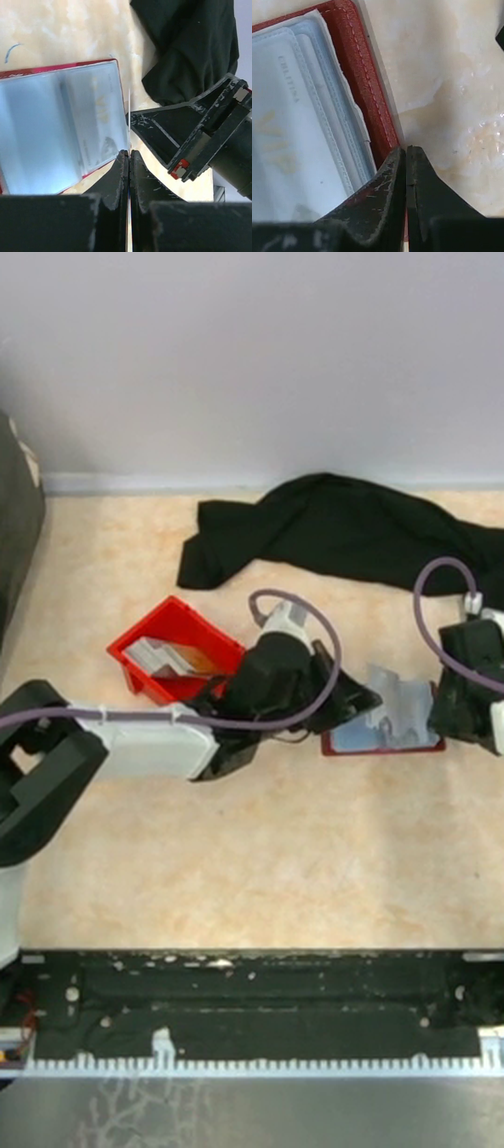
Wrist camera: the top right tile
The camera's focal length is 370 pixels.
Say the depth of point (x=472, y=195). Tell me briefly. 15.4 centimetres from the camera.
How far would I have to move to get from the pale card marked VIP @ (x=270, y=125) to point (x=472, y=195) in a straight line? Tell me briefly. That's roughly 8.8 centimetres.
How much distance separates the camera from point (x=294, y=20)? Tell me briefly. Roughly 14.2 centimetres from the viewpoint.
Note to self: check how much farther point (x=413, y=62) is from the camera than point (x=415, y=196). Tell me briefly. My estimate is 4.9 centimetres.
I need to know if the pale card marked VIP @ (x=270, y=125) is closer than 20 centimetres to the camera. Yes
Determine whether point (x=398, y=152) or point (x=376, y=200) is closer to the camera. Tell me briefly. I'd say point (x=376, y=200).
What's the depth to point (x=362, y=191)? Tell me briefly. 10.0 centimetres from the camera.
